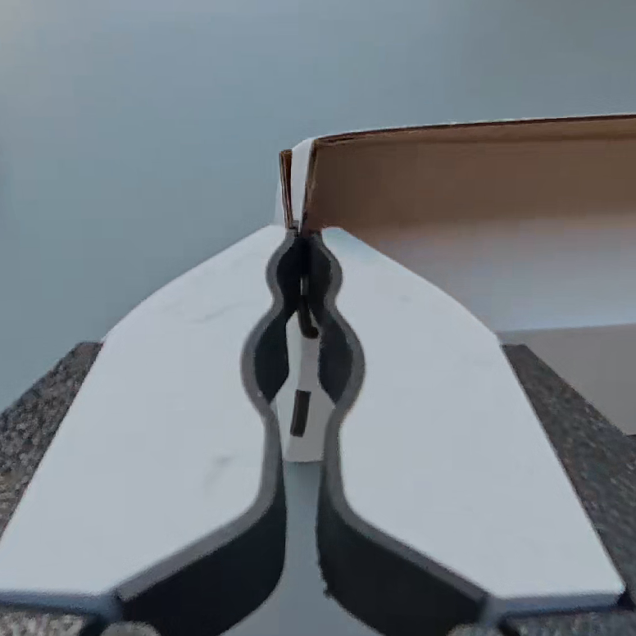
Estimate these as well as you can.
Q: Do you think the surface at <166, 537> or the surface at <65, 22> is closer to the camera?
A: The surface at <166, 537>.
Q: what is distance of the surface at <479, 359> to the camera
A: ~0.09 m.
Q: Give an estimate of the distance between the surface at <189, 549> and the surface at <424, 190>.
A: ~0.11 m.
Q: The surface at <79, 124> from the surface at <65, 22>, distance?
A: ~0.07 m.
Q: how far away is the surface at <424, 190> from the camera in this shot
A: ~0.15 m.
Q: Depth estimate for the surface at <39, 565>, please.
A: ~0.07 m.
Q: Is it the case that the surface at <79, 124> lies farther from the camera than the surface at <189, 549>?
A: Yes.
